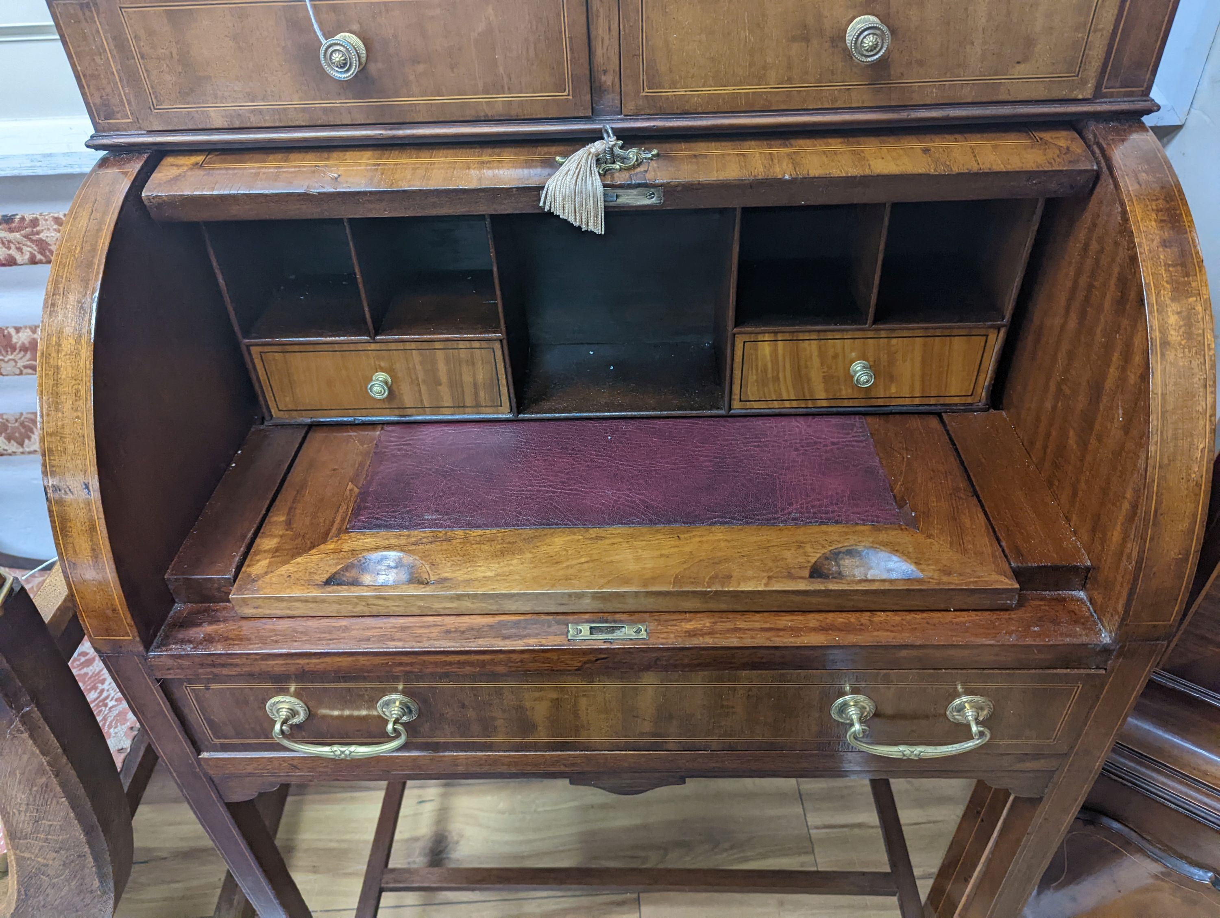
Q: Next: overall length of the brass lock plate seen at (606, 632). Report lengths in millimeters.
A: 60 millimeters.
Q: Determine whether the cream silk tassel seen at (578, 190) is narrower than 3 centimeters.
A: Nope.
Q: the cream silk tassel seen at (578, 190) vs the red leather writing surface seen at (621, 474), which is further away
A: The red leather writing surface.
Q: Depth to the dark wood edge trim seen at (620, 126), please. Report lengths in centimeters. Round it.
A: 80 centimeters.
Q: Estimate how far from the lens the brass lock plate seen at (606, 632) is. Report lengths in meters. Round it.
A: 0.79 meters.
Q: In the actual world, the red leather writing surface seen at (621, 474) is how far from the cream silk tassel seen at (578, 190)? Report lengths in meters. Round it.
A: 0.25 meters.
